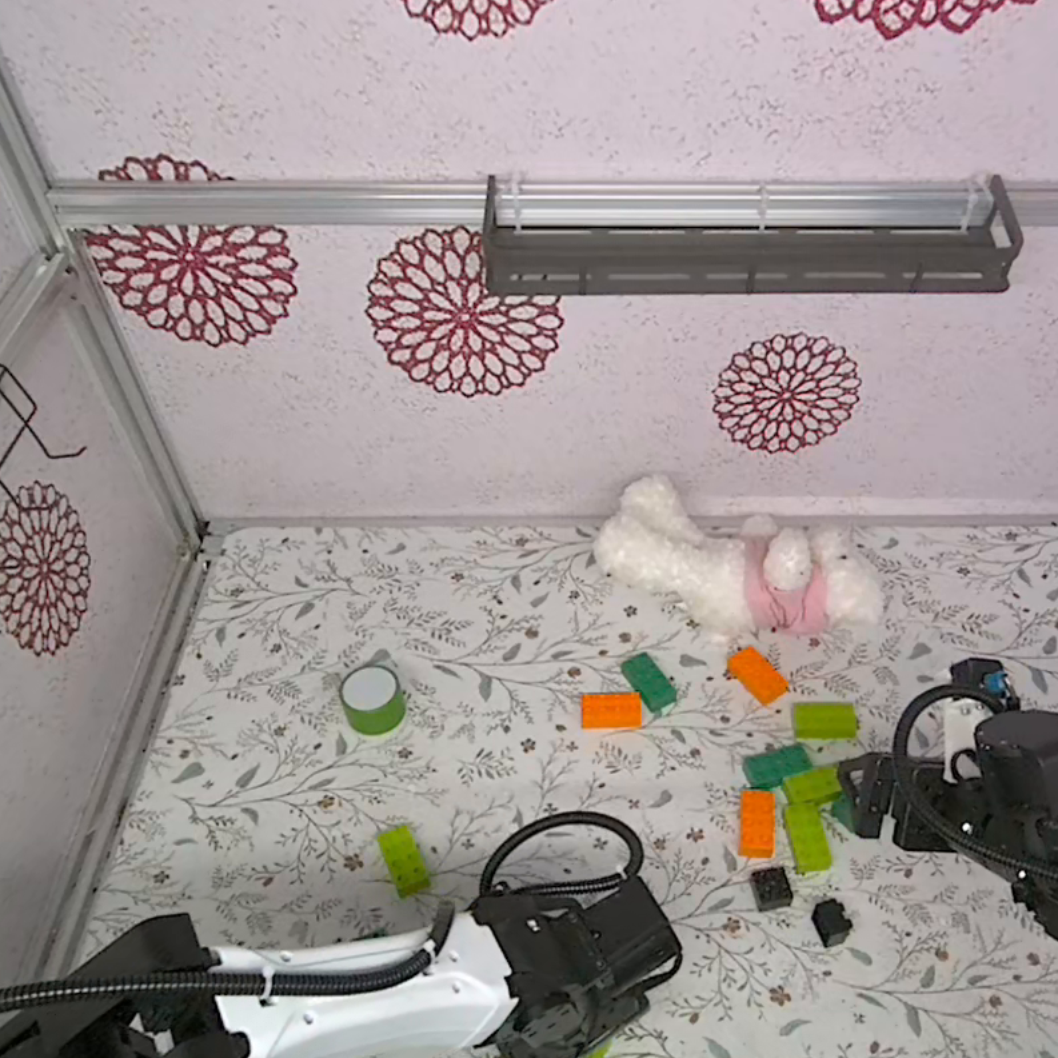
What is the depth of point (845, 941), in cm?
90.1
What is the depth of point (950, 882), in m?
0.941
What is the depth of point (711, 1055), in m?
0.841
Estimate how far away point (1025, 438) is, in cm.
119.7
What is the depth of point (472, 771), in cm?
101.4
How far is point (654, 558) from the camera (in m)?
1.055
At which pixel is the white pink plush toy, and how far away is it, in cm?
(757, 578), 104.7 cm
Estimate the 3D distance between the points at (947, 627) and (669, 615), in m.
0.320
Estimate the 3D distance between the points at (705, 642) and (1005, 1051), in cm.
49.6
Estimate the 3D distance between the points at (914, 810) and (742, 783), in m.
0.291
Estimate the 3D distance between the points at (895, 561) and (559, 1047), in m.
0.726
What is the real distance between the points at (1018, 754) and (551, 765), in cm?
51.7
